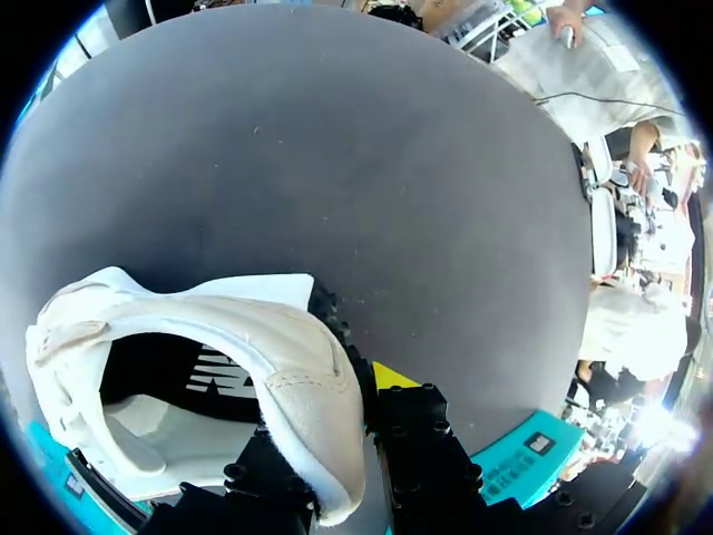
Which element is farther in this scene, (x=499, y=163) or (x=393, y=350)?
(x=499, y=163)

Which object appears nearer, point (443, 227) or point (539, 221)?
point (443, 227)

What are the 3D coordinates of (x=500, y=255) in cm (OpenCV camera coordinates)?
(16.8, -2.0, 23.3)

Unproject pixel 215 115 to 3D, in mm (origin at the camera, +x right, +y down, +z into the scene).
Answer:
(-113, -129, 135)

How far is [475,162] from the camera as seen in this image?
0.706 ft

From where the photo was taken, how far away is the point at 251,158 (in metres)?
0.15

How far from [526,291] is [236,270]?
0.33 metres

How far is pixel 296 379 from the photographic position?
6.9cm

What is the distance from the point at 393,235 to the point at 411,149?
0.276 ft

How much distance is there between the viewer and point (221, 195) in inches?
5.72

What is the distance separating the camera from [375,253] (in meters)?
0.18

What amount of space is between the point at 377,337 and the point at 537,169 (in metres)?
0.36

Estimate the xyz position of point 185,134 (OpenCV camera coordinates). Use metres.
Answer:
(-0.137, -0.112, 0.129)

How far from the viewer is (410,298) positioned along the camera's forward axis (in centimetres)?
19.7

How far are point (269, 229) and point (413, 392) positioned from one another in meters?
0.14

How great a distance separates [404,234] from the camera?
191 mm

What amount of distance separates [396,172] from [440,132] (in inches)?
3.17

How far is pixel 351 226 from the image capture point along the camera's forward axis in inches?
6.97

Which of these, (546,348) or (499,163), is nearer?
(499,163)

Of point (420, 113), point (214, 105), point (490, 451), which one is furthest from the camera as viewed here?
point (490, 451)

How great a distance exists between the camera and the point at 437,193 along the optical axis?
0.20 metres

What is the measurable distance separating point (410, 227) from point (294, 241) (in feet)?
0.31

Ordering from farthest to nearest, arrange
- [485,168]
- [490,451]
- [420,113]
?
[490,451] > [485,168] > [420,113]
